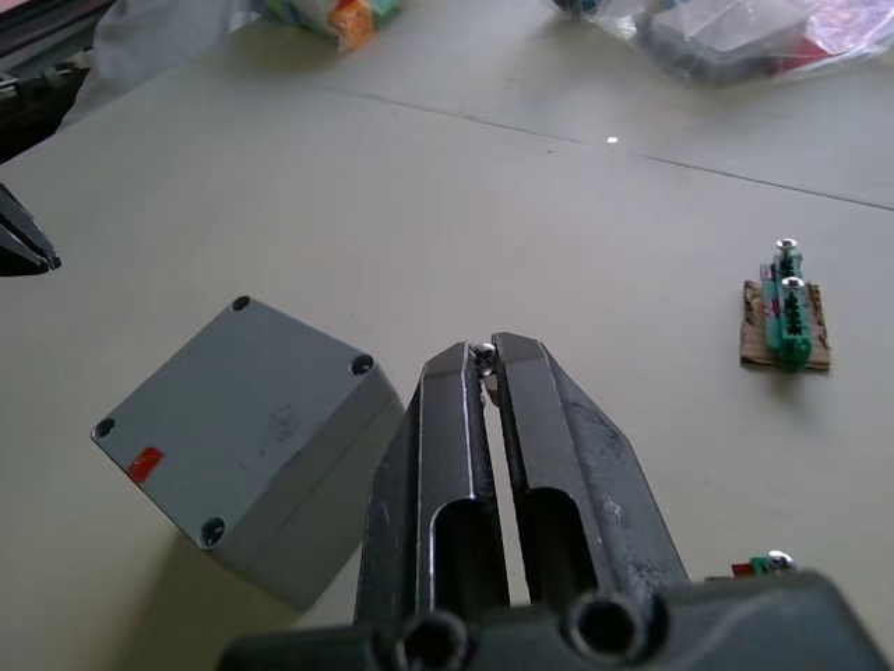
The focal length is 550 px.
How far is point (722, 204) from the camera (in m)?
0.26
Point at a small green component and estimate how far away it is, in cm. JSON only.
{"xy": [787, 318], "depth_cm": 19.8}
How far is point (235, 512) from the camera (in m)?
0.14
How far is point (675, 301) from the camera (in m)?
0.22
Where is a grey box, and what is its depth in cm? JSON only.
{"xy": [256, 439], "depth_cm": 15.5}
